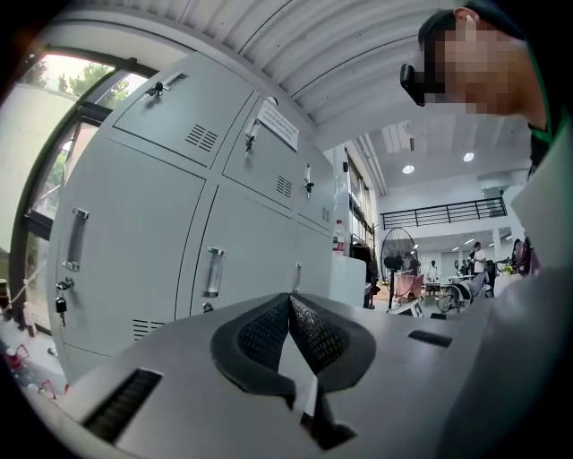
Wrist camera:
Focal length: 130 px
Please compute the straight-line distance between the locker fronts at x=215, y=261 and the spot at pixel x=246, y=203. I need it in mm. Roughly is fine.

169 mm.

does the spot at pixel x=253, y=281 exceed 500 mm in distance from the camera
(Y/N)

N.

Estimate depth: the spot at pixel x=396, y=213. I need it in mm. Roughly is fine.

5106 mm.

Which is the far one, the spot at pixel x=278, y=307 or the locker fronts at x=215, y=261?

The locker fronts at x=215, y=261.

